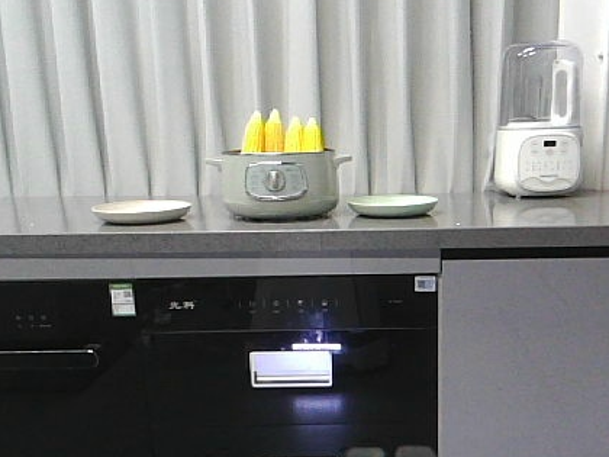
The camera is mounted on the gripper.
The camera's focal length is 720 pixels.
Question: the white blender how wide
[m]
Answer: 0.21 m.

Question: What's the span of the white blender along its longest direction (m)?
Answer: 0.36 m.

Question: how long is the pot actually, not in the image
[m]
Answer: 0.23 m.

